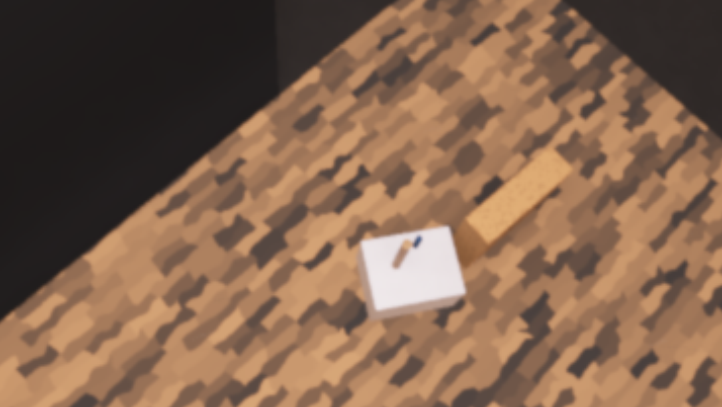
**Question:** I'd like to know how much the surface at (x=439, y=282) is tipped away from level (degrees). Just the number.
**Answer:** 0

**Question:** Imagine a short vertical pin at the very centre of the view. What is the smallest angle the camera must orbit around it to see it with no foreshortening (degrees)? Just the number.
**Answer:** 69

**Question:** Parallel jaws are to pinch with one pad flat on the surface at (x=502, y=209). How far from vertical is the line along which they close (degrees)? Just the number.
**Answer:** 0

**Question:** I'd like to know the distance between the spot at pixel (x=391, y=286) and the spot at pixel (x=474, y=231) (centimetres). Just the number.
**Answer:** 7

